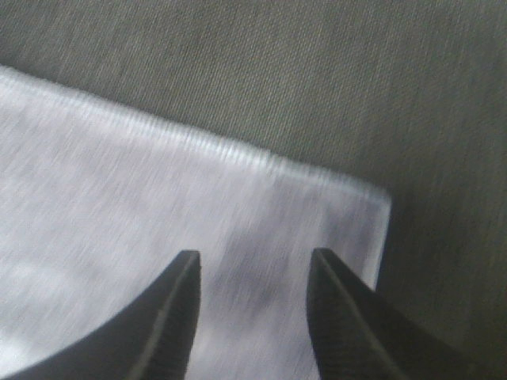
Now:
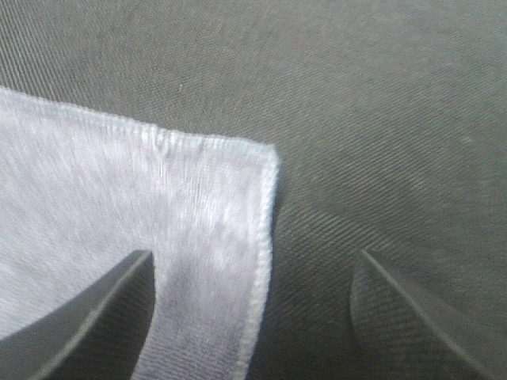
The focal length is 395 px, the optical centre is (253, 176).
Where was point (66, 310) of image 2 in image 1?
on the gripper
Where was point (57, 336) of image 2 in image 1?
on the gripper
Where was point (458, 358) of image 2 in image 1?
on the gripper
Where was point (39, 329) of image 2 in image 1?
on the gripper
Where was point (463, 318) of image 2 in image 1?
on the gripper
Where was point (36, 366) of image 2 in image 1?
on the gripper
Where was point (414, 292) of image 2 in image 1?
on the gripper
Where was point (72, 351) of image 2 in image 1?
on the gripper
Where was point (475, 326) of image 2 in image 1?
on the gripper
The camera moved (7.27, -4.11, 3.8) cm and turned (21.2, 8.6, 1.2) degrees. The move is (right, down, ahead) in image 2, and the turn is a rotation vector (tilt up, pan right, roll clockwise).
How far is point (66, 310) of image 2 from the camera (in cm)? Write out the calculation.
Same point in image 1: it moves with the camera, so can't triangulate
Estimated depth ≈ 8.2 cm
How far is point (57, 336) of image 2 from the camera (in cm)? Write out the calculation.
Same point in image 1: it moves with the camera, so can't triangulate
Estimated depth ≈ 7.2 cm
